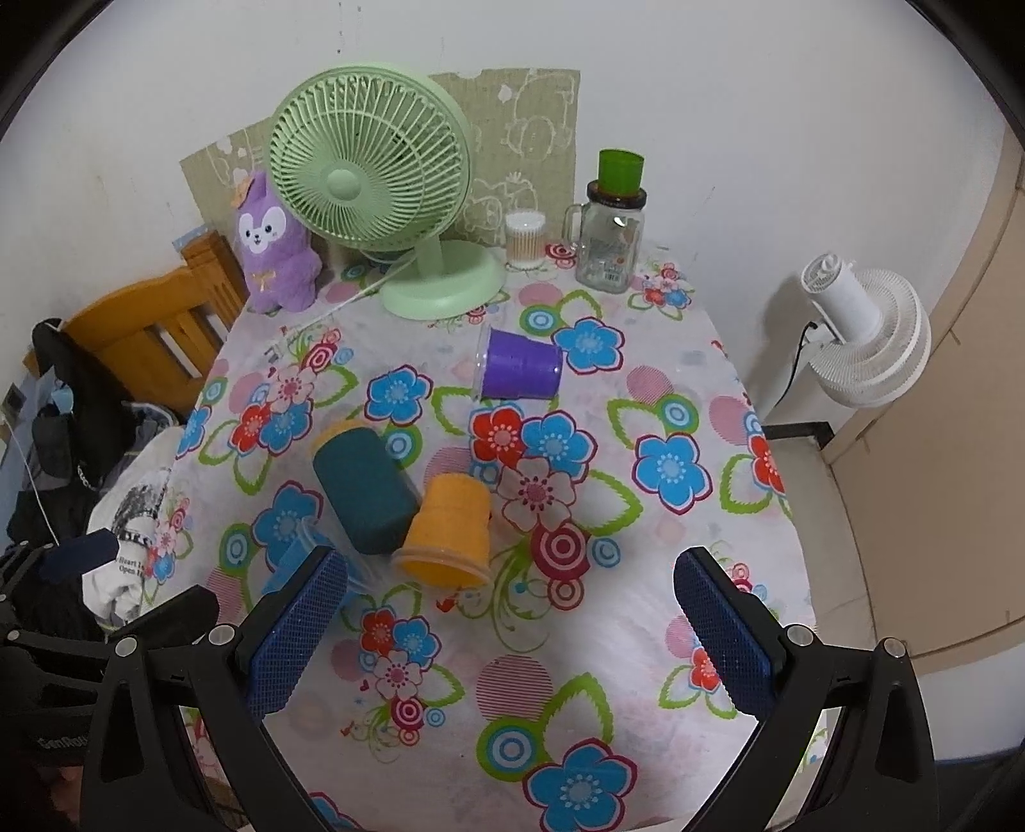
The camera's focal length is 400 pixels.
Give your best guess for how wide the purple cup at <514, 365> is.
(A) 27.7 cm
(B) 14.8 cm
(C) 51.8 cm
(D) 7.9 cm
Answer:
D
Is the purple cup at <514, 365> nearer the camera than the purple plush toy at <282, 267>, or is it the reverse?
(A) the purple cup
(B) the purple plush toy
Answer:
A
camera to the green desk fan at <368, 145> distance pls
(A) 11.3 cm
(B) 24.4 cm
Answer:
B
